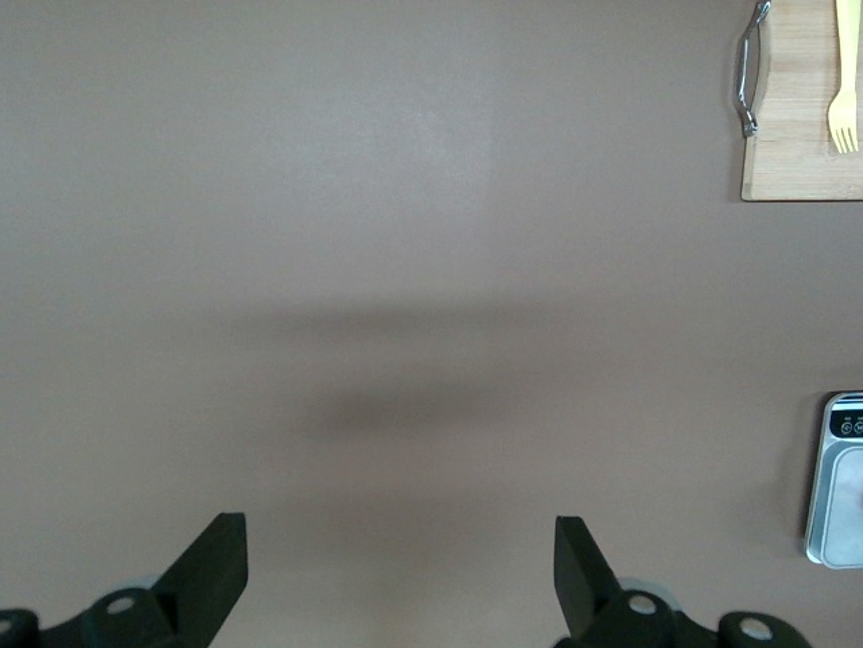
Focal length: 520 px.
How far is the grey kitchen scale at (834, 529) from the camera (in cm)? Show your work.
Actual size: about 19.2 cm
Opposite edges: (834, 397), (834, 567)
Size in pixels = 567 - 397 = 170 px
Depth = focal length * actual size / size in pixels = 520 * 19.2 / 170 = 58.7 cm
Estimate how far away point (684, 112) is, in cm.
49.3
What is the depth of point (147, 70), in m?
0.46
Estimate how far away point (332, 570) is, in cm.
57.0
